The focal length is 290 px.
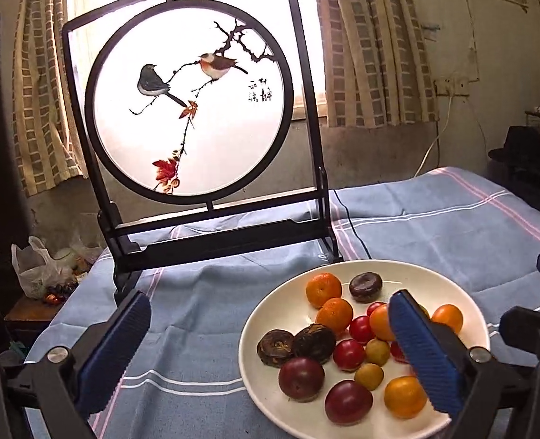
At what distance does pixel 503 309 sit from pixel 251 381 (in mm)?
311

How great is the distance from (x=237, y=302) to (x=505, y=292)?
0.37 meters

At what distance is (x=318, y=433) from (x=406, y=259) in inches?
11.90

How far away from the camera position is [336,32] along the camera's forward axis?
0.82m

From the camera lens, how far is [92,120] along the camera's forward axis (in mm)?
344

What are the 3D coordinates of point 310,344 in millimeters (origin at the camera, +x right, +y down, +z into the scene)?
(38, 118, 257)

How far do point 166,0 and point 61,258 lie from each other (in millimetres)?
1183

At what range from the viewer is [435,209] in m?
0.53

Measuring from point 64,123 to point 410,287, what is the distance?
119.3 cm

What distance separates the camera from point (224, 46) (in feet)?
1.15

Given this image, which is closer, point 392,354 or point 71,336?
point 392,354

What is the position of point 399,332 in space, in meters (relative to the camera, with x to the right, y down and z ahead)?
(0.050, 0.044, 0.098)

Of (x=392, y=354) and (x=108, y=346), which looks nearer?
(x=108, y=346)

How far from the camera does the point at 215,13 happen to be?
327 mm

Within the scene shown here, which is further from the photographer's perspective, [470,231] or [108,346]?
[470,231]

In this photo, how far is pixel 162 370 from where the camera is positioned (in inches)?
10.97

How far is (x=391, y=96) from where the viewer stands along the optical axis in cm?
87.4

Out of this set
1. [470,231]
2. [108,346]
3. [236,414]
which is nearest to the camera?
[108,346]

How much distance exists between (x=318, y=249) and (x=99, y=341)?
43.2 centimetres

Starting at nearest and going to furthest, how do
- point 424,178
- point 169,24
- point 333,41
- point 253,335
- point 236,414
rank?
1. point 236,414
2. point 253,335
3. point 169,24
4. point 424,178
5. point 333,41

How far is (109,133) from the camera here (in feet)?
1.18

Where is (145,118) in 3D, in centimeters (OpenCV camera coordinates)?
(-17.4, -14.0, 36.5)

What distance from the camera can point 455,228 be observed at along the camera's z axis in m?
0.45
